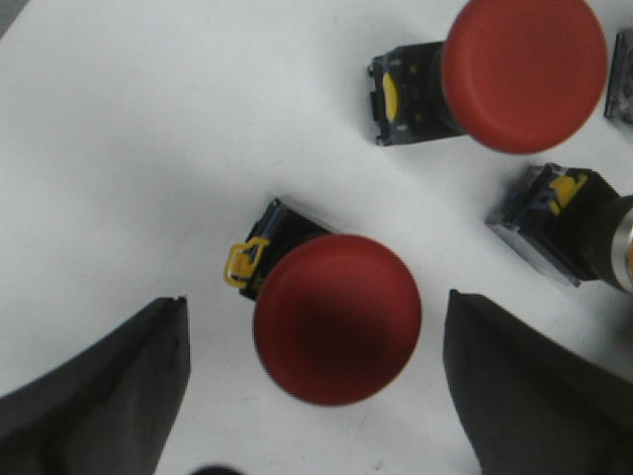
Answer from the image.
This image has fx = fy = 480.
The range from the camera to pixel (x=476, y=171) is 7 in.
Checking the bench @ (x=148, y=148) against the red button @ (x=336, y=319), the farther from the camera turns out to be the bench.
Looking through the camera, pixel (x=233, y=70) is about 7 in away.
Out of pixel (x=531, y=142) and pixel (x=179, y=420), the one further from the camera is pixel (x=179, y=420).
The camera sees pixel (x=159, y=97) at a depth of 7 in.
The image puts pixel (x=226, y=278) at a depth of 6 in.
The distance between the camera and pixel (x=246, y=450) comes out to 7 in.
